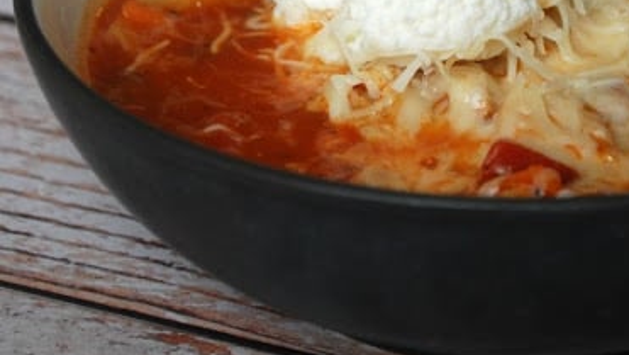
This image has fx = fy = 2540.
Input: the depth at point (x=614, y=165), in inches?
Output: Point (x=614, y=165) sits about 19.9 inches away.
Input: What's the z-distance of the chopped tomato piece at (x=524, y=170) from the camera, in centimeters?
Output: Somewhere near 50.2 centimeters.
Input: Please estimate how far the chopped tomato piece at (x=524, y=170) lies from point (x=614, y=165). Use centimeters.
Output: They're about 1.9 centimeters apart.
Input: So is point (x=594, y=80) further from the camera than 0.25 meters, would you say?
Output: yep
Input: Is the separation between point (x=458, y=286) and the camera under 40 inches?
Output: yep
